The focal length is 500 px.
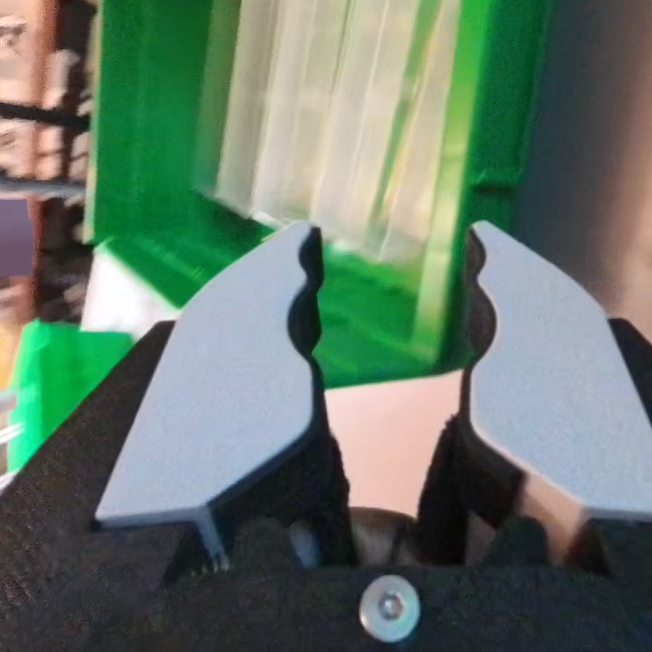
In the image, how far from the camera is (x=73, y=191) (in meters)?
0.773

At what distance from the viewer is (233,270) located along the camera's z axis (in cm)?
10.9

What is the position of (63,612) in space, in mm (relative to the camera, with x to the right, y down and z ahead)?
(-27, 29, 61)

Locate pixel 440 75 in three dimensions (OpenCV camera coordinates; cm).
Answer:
(4.7, -10.4, 18.8)

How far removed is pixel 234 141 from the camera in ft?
1.066

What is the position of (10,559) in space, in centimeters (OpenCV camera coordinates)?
(-3.5, 2.6, 6.7)

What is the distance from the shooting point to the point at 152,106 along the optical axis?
1.122 ft

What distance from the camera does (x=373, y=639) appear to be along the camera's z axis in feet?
0.169

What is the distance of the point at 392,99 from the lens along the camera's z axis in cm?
21.6

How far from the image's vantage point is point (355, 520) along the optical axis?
0.499 feet

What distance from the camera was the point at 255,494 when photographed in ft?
0.232

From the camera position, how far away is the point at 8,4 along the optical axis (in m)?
2.830
